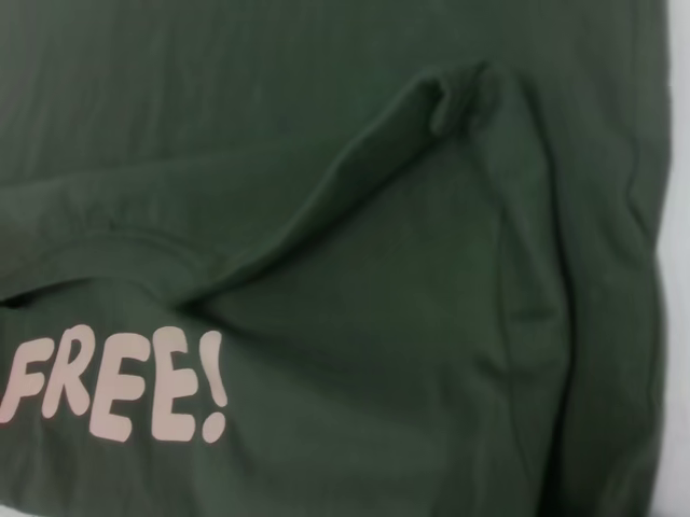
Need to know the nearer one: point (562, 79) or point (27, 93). point (562, 79)
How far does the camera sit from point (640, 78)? 24.3 centimeters
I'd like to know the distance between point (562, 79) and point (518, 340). 10.4 centimeters
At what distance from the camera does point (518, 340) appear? 23.5 centimeters
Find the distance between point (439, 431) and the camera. 23.8 centimeters
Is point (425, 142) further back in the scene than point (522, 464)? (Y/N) Y
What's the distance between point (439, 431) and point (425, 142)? 11.3 centimeters
